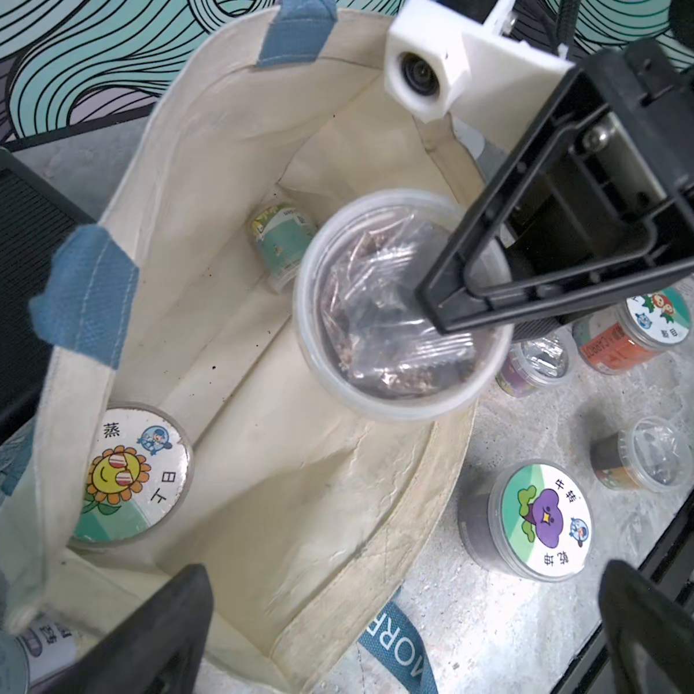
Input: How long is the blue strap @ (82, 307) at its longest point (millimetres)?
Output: around 36 millimetres
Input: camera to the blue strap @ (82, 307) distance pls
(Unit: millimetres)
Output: around 120 millimetres
